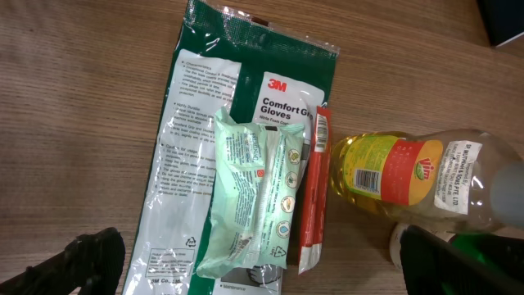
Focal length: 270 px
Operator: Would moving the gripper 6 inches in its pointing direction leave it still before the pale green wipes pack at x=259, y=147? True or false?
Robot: false
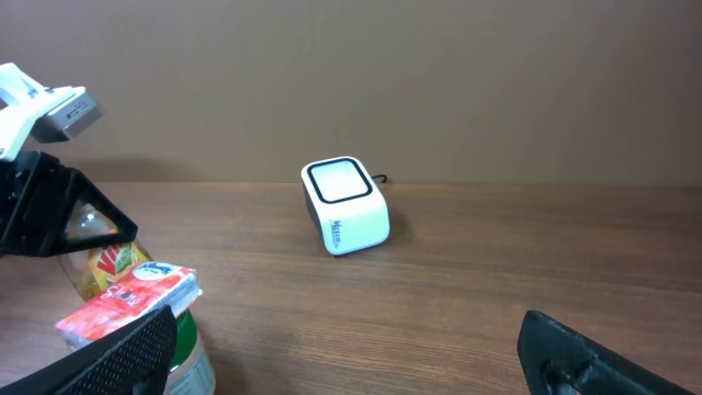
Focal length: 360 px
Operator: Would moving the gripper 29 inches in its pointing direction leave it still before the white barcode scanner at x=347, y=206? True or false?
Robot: false
